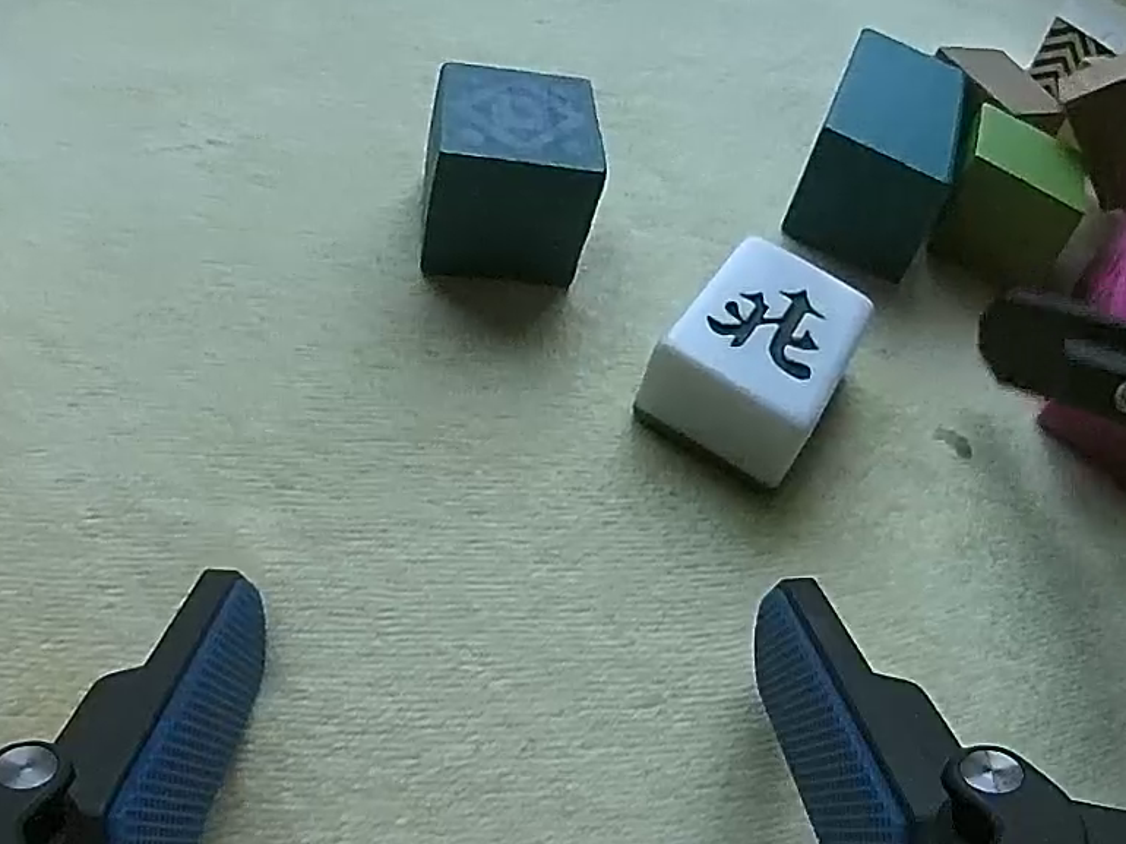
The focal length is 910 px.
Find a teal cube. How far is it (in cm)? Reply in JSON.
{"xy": [515, 174], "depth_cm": 15.1}
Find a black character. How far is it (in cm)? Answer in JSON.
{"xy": [756, 357], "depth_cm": 14.0}
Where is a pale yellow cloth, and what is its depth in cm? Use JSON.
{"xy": [478, 825], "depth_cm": 10.7}
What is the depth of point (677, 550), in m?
0.139
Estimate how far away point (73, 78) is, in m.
0.205
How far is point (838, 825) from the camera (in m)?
0.073
